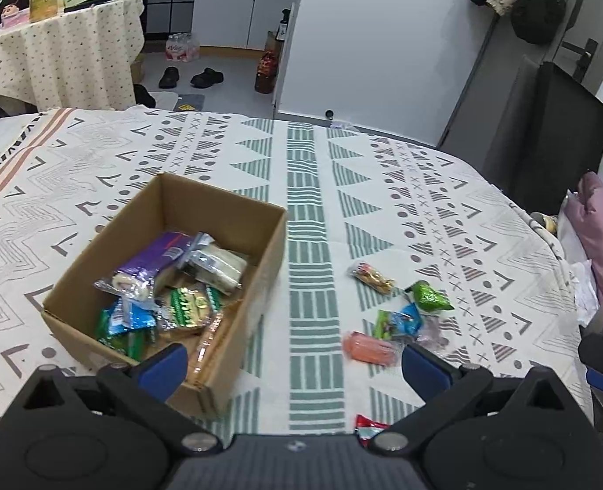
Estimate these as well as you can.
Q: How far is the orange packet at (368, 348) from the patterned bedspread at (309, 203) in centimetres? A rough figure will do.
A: 26 centimeters.
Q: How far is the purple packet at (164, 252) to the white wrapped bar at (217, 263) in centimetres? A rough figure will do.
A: 6 centimeters.
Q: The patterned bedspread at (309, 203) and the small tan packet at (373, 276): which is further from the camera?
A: The patterned bedspread.
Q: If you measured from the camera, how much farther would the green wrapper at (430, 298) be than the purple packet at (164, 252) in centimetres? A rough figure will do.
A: 5 centimeters.
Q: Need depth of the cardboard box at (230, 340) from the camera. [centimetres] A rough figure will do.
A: 22 centimeters.
